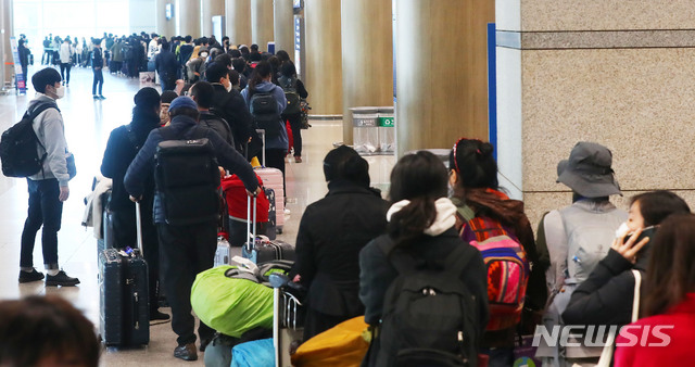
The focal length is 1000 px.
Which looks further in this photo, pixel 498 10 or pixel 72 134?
pixel 72 134

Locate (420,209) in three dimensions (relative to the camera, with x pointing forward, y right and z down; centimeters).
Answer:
(362, 26, 9)

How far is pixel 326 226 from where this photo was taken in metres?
4.45

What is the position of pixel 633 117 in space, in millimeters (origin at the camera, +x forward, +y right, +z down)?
(6410, 1828, -420)

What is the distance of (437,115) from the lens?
10.8 m

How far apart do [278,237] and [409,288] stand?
23.1 feet

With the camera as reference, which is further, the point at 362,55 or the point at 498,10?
the point at 362,55

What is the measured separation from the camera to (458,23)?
35.1 ft

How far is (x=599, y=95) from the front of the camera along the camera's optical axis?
6.37 metres

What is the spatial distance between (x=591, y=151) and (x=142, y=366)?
11.1 ft

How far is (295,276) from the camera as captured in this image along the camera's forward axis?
4.67 metres

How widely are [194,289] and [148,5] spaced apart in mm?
67567

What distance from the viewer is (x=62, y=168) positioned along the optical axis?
7.92 m

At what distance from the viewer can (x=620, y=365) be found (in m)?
2.99

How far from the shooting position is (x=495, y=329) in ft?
13.1

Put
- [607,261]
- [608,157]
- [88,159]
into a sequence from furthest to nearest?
1. [88,159]
2. [608,157]
3. [607,261]

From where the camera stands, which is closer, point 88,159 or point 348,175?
point 348,175

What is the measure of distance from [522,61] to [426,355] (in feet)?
11.0

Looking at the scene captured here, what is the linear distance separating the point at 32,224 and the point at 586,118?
15.3ft

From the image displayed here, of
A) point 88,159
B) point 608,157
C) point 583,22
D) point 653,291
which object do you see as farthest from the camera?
point 88,159

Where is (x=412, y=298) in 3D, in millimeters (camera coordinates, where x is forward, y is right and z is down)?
(3414, 220, 390)

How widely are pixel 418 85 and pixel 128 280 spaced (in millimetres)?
5068

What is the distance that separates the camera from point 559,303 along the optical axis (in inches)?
158
